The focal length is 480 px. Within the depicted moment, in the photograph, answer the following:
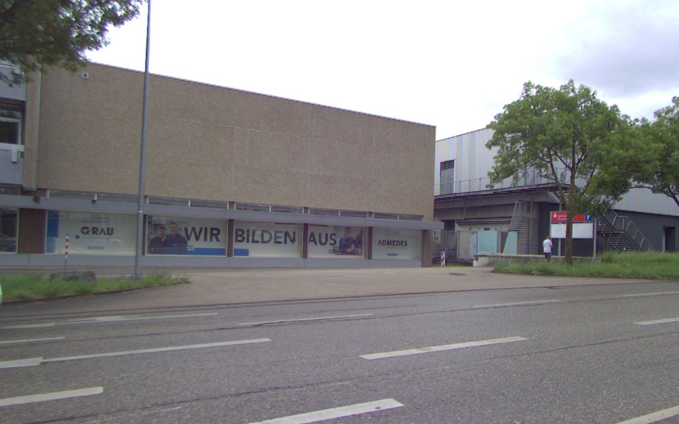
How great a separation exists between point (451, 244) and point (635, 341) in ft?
131

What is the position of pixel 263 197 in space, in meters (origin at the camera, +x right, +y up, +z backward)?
(-4.74, 0.83, -29.72)

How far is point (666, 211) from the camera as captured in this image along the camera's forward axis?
45822mm

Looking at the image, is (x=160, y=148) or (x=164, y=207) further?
(x=160, y=148)

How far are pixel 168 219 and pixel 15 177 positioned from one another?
759 centimetres

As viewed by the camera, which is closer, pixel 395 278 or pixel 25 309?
pixel 25 309

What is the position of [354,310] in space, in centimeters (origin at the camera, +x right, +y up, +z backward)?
(32, -201, -1005)

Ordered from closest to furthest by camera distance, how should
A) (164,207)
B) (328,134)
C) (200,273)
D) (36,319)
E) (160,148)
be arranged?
(36,319)
(200,273)
(164,207)
(160,148)
(328,134)

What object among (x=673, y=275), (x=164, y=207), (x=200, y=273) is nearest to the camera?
(x=200, y=273)

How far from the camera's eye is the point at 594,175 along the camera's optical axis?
27.1 metres

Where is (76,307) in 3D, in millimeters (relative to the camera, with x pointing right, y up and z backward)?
(-5861, -2051, -10653)

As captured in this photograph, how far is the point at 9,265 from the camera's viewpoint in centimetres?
773

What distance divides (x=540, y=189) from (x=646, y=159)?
49.9 feet

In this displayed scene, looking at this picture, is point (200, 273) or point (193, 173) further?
point (193, 173)

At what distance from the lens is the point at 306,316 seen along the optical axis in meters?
9.40

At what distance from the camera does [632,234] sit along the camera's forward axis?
1700 inches

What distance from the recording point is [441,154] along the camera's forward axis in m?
48.7

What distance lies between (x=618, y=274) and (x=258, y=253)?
63.5ft

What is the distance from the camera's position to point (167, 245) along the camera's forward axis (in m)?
27.8

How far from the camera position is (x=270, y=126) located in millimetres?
30171

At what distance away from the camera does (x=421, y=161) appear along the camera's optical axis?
117 ft

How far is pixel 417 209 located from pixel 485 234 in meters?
6.09

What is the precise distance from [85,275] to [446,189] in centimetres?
3935
